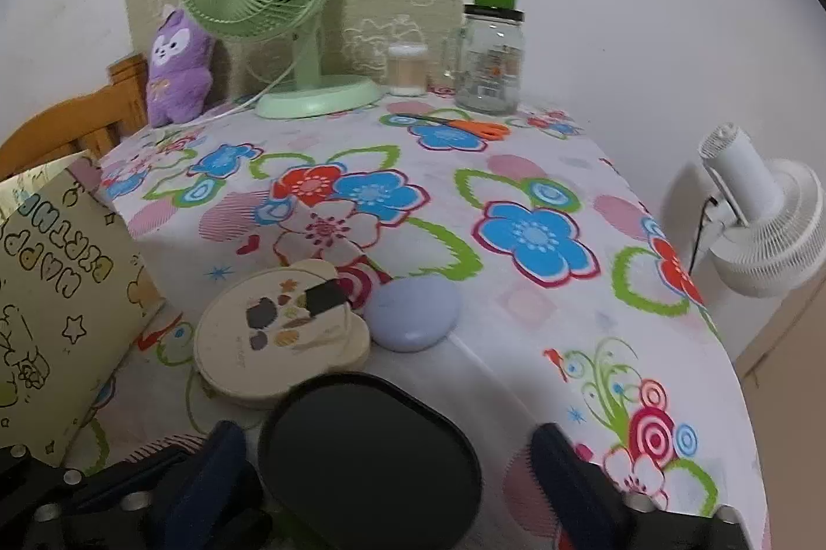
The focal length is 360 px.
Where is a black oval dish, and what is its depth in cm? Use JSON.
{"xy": [373, 469], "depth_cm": 10.5}
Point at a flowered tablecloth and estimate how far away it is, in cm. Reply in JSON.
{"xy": [507, 334], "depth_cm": 15.6}
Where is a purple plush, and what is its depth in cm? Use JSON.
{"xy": [180, 66], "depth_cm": 37.1}
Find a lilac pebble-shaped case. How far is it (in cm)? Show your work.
Position in the image: (411, 317)
Edge pixels: (370, 331), (460, 293)
Apparent span = sqrt((460 - 370)^2 + (331 - 293)^2) = 98 px
Real span: about 4.4 cm
Depth = focal length * real span / apparent span = 360 * 4.4 / 98 = 16.2 cm
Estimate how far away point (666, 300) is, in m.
0.170
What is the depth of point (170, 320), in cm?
16.7
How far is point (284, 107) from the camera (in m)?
0.369
